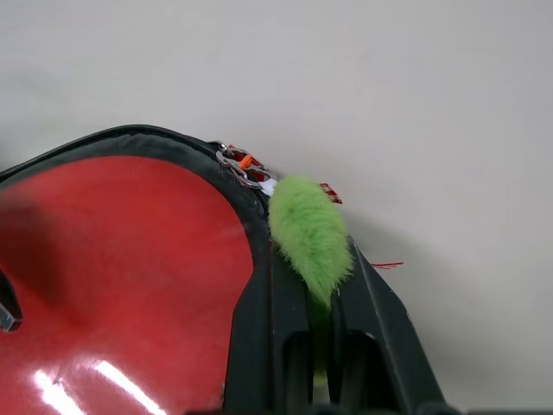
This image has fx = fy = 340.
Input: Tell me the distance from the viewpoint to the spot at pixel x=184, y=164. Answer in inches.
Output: Approximately 5.3 inches.
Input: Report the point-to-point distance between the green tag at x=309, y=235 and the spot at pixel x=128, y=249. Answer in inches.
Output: Approximately 3.0 inches.
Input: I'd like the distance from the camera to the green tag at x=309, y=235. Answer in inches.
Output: Approximately 2.9 inches.
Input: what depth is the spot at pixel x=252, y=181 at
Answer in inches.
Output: Approximately 4.9 inches.
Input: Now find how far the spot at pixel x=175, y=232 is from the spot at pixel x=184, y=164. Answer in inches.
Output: Approximately 1.2 inches.
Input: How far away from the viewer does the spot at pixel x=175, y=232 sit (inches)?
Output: Approximately 4.7 inches.
